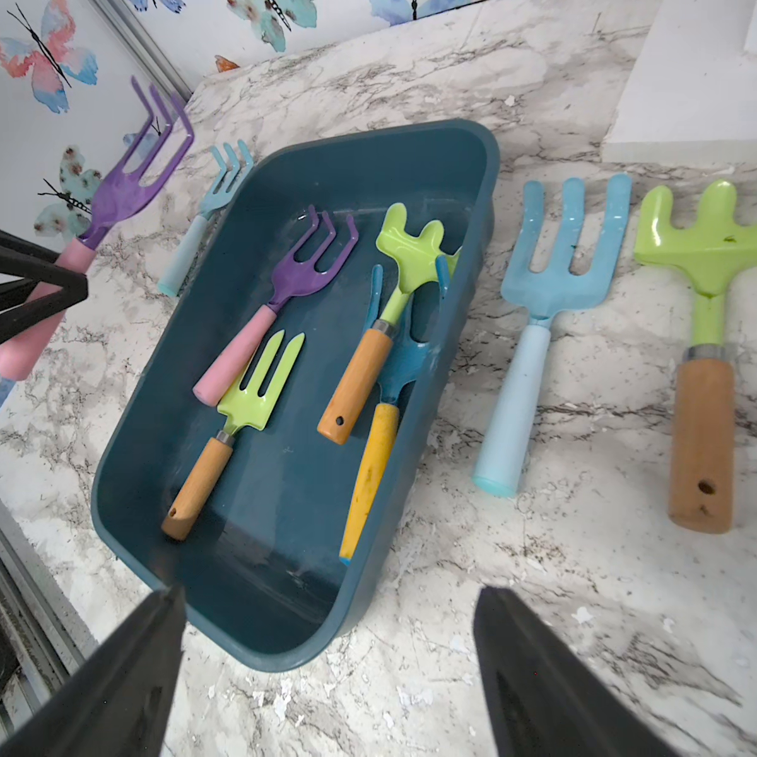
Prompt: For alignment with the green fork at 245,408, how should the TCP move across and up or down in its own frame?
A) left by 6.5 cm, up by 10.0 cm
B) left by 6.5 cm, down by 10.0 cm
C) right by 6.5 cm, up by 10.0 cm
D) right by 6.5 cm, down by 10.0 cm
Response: B

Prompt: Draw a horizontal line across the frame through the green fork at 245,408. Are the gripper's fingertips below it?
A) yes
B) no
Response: A

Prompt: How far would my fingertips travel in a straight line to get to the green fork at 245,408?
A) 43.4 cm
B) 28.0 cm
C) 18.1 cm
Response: B

